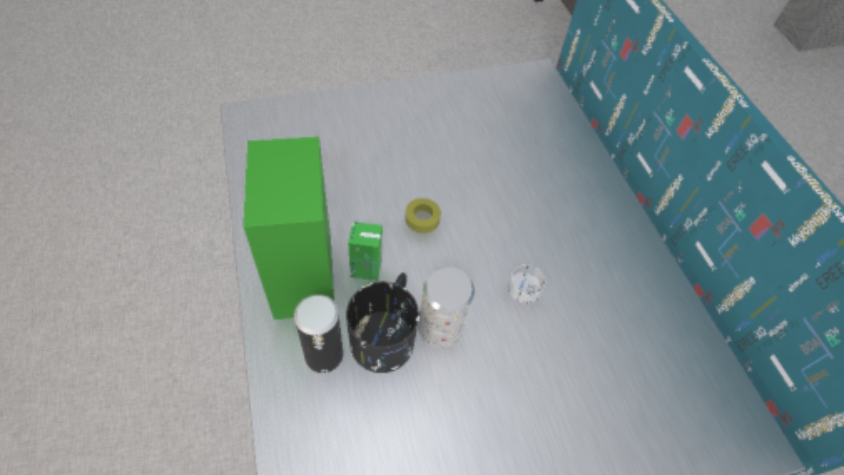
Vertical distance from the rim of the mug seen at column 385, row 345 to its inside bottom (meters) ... 0.084 meters
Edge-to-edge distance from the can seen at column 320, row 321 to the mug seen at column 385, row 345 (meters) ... 0.009 meters
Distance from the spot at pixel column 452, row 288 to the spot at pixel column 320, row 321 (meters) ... 0.171 meters
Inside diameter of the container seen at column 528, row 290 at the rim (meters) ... 0.049 meters
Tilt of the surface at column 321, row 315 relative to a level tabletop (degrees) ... 0 degrees
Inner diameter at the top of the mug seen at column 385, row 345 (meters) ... 0.090 meters
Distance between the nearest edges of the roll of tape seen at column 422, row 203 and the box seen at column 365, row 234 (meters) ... 0.075 meters
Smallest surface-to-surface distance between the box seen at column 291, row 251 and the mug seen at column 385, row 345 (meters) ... 0.033 meters
